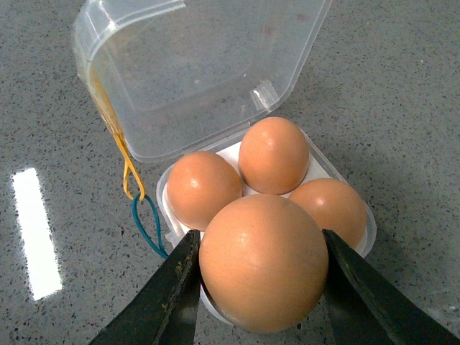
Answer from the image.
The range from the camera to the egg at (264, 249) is 76 millimetres.
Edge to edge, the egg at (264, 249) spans 38 millimetres.
